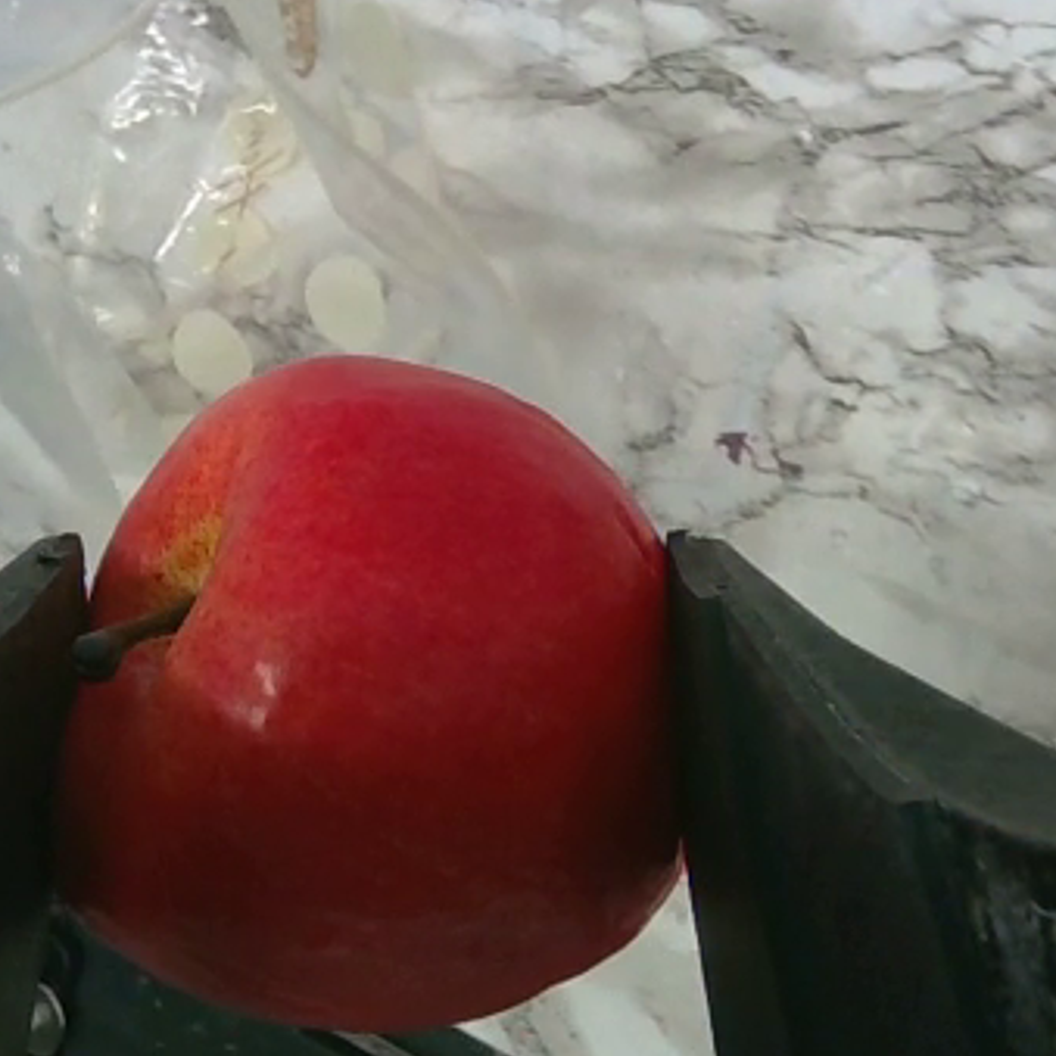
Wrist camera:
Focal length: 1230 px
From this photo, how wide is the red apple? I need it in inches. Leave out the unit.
2

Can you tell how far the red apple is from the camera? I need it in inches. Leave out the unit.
4

